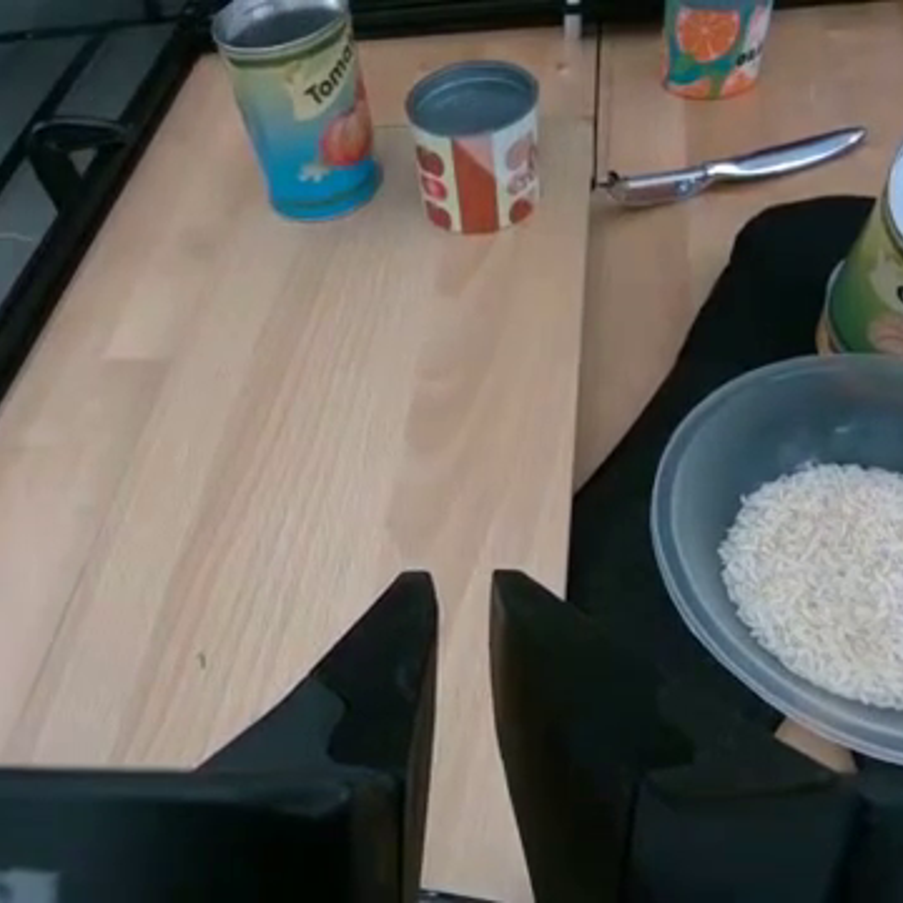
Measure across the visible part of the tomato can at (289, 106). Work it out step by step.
Actual span ≈ 6.2 cm
Edges: (243, 117), (363, 91)
Span in pixels = √((363 - 243)² + (117 - 91)²) = 123 px
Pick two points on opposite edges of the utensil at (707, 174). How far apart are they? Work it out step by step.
Actual span ≈ 14.5 cm
Edges: (609, 192), (851, 148)
Span in pixels = √((851 - 609)² + (192 - 148)²) = 246 px
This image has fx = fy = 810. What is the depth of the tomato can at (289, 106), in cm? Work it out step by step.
Depth = focal length × actual span / span in pixels = 810 × 6.2 / 123 = 40.8 cm
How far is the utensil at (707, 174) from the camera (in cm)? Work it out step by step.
Depth = focal length × actual span / span in pixels = 810 × 14.5 / 246 = 47.7 cm
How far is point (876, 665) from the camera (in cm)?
28.1
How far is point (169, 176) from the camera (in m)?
0.586
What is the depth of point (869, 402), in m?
0.319
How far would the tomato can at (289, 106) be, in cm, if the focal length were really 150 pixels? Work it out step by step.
Depth = focal length × actual span / span in pixels = 150 × 6.2 / 123 = 7.6 cm
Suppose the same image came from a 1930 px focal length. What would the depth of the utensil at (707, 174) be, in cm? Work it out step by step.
Depth = focal length × actual span / span in pixels = 1930 × 14.5 / 246 = 113.8 cm
